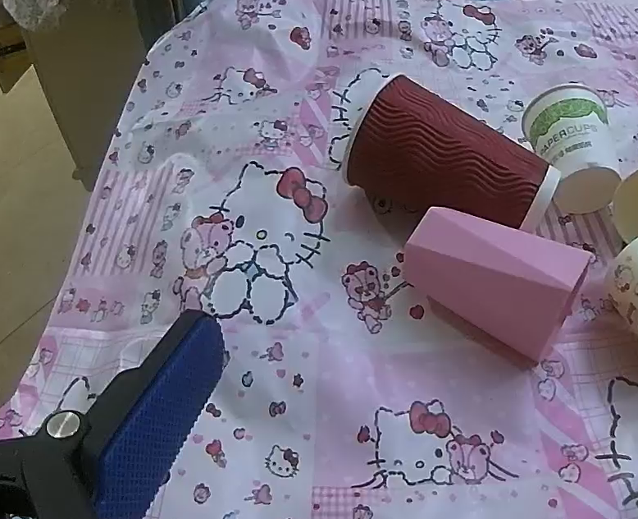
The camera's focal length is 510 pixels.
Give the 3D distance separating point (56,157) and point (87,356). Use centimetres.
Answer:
about 129.3 centimetres
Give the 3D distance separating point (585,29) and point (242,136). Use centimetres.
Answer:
about 43.5 centimetres
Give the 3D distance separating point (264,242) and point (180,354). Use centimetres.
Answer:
about 23.3 centimetres
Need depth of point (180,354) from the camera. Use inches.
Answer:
about 4.1 inches
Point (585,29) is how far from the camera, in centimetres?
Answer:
about 50.3 centimetres
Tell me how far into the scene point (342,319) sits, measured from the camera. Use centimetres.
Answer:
about 30.1 centimetres
